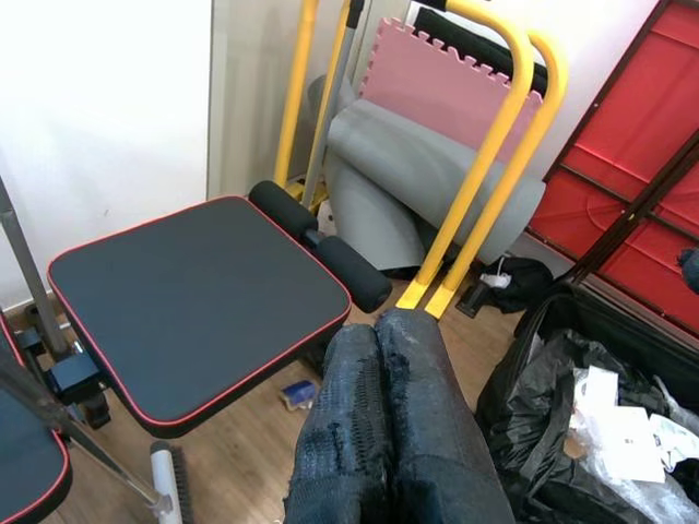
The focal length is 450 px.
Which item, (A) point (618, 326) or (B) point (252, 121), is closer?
(A) point (618, 326)

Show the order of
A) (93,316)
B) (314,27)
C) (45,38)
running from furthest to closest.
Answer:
(314,27) > (45,38) > (93,316)

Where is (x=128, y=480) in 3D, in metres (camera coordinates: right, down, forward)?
(-0.280, 0.275, 0.541)

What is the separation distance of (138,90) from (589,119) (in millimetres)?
969

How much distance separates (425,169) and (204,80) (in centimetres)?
51.7

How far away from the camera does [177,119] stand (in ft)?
2.915

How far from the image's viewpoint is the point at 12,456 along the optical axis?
0.362 metres

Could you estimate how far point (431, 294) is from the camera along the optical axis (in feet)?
3.974

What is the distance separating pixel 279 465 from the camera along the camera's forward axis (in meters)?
0.843

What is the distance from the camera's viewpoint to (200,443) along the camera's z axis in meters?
0.830

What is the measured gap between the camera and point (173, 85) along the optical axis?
839mm

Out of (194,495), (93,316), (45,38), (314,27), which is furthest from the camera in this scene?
(314,27)

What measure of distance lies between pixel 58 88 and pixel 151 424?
0.571 meters

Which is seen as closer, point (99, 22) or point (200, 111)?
point (99, 22)

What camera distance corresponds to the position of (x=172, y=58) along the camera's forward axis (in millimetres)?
806

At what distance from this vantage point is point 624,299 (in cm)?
114.1

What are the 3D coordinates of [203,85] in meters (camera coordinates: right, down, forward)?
(-0.306, -0.348, 0.890)

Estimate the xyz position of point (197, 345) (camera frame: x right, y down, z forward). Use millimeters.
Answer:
(-171, 95, 479)

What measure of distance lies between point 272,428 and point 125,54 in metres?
0.736

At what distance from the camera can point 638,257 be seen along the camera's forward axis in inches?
42.81

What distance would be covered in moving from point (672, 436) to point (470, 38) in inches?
39.28

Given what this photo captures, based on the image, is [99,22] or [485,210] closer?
[99,22]

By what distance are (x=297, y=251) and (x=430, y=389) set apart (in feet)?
1.810
